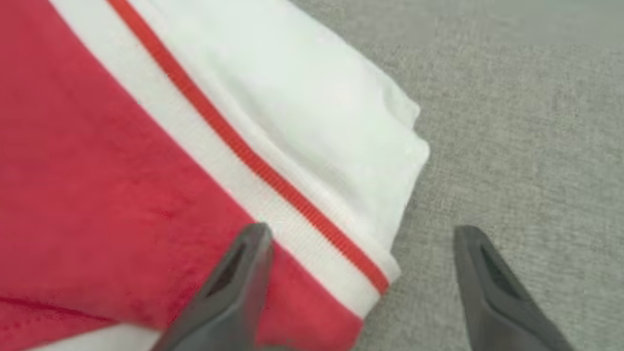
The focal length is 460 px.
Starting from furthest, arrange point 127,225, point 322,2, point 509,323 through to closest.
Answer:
point 322,2 > point 127,225 > point 509,323

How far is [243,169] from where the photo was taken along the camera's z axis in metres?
0.101

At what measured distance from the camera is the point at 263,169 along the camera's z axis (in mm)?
101

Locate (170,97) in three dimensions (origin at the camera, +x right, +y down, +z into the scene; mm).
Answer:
(-29, -16, 99)

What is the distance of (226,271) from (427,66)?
0.129 meters

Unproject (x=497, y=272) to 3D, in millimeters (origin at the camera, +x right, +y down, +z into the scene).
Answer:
(36, 19, 87)

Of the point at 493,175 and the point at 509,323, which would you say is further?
the point at 493,175

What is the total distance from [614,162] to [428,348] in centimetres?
10.1

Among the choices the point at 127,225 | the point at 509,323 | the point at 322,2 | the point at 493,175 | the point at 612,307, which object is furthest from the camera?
the point at 322,2

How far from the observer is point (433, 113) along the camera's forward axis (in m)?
0.167

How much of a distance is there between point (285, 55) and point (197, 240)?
47 mm

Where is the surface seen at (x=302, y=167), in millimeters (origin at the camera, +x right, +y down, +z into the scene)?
(-2, -2, 102)

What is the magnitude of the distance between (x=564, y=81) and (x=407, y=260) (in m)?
0.115

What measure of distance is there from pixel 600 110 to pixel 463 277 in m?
0.125

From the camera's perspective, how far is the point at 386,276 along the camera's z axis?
10.0cm

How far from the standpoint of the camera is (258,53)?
0.107 metres

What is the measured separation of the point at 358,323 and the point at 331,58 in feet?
0.205

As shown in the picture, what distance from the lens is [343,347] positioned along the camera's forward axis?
0.327 ft

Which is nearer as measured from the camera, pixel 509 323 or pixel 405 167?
pixel 509 323

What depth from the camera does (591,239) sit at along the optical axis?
5.33 inches

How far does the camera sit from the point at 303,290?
0.097 m

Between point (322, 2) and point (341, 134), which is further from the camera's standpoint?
point (322, 2)

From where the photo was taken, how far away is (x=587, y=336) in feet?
0.383
